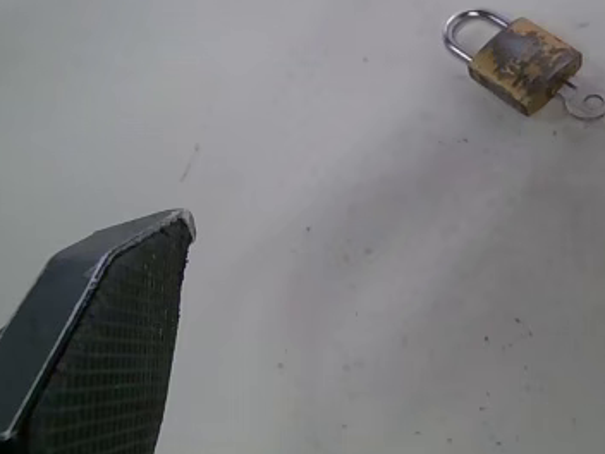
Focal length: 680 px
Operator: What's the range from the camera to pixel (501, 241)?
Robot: 15.8 centimeters
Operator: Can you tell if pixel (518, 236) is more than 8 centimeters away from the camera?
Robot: yes
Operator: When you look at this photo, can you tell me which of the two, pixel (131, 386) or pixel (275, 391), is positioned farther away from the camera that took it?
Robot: pixel (275, 391)
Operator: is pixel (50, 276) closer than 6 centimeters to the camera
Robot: no
